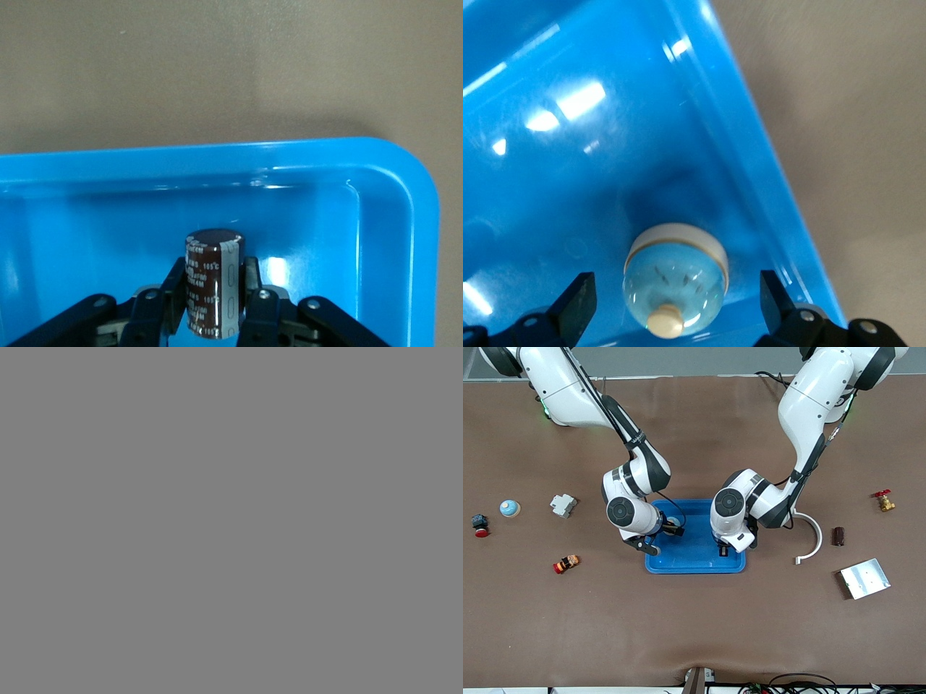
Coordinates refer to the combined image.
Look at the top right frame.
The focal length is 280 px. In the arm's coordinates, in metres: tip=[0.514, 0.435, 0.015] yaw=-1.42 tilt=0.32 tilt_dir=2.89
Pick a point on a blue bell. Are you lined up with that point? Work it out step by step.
Blue bell: pixel (673, 279)
Spot straight below the gripper: (677, 276)
Error right in the image: about 0.002 m
Error up in the image: about 0.013 m
Image right, in the arm's axes = (cos(yaw), sin(yaw)) = (cos(-1.42), sin(-1.42)) = (0.150, -0.989)
Image up, in the arm's axes = (-sin(yaw), cos(yaw)) = (0.989, 0.150)
Move = error right * image right + error up * image up = 0.002 * (0.150, -0.989) + 0.013 * (0.989, 0.150) = (0.013, 0.000) m
Target = tip + move = (0.514, 0.435) + (0.013, 0.000) = (0.527, 0.435) m
Length of the move = sqrt(0.013^2 + 0.000^2) = 0.013 m
Lined up (within 0.02 m)? 0.013 < 0.02, so yes
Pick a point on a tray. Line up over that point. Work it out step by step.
Tray: pixel (571, 181)
Spot straight below the gripper: (677, 276)
Error right in the image: about -0.062 m
Error up in the image: about 0.053 m
Image right, in the arm's axes = (cos(yaw), sin(yaw)) = (cos(-1.42), sin(-1.42)) = (0.150, -0.989)
Image up, in the arm's axes = (-sin(yaw), cos(yaw)) = (0.989, 0.150)
Move = error right * image right + error up * image up = -0.062 * (0.150, -0.989) + 0.053 * (0.989, 0.150) = (0.043, 0.069) m
Target = tip + move = (0.514, 0.435) + (0.043, 0.069) = (0.557, 0.504) m
Length of the move = sqrt(0.043^2 + 0.069^2) = 0.081 m
Lined up to begin with (within 0.02 m)? 0.081 >= 0.02, so no
